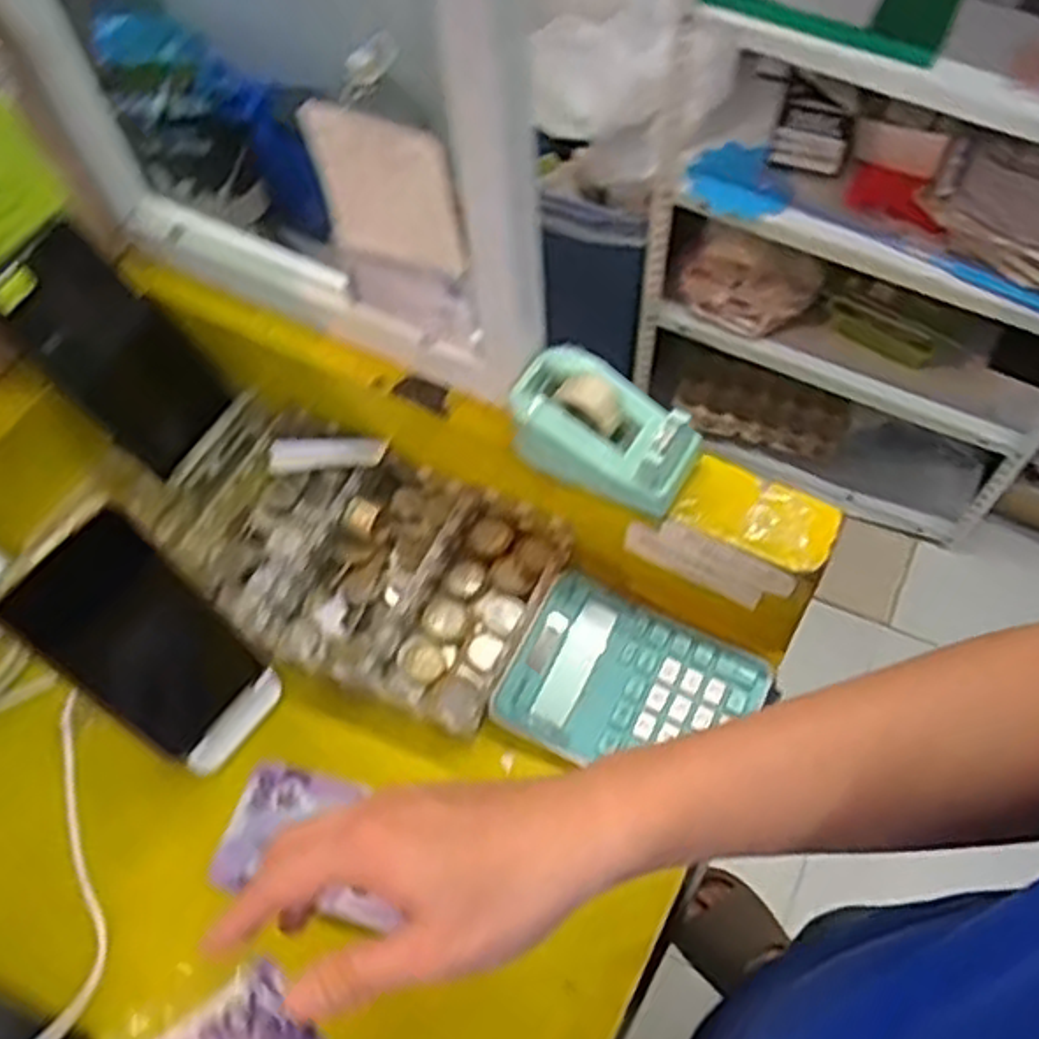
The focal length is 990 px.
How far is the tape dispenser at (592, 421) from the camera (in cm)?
54.6
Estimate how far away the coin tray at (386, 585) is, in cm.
61.9
